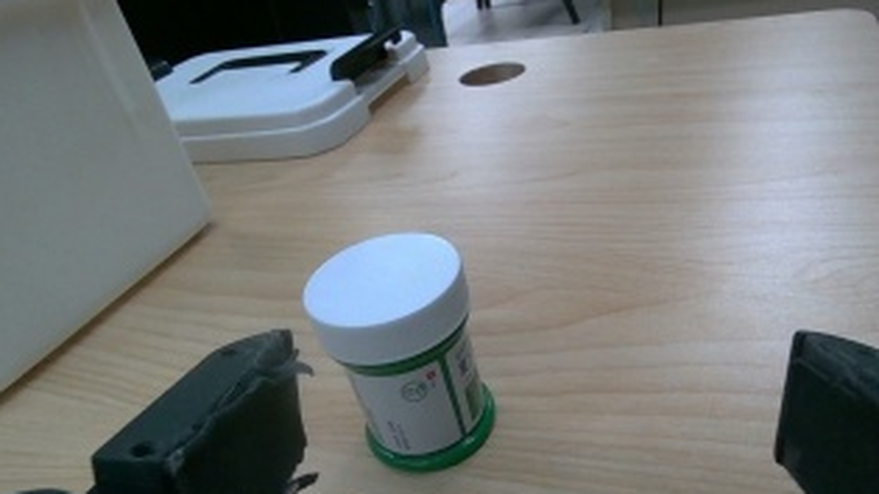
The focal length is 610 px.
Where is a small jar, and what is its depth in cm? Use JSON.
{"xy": [406, 347], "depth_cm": 14.1}
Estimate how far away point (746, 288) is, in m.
0.203
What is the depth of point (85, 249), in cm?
25.0
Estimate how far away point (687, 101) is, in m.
0.338
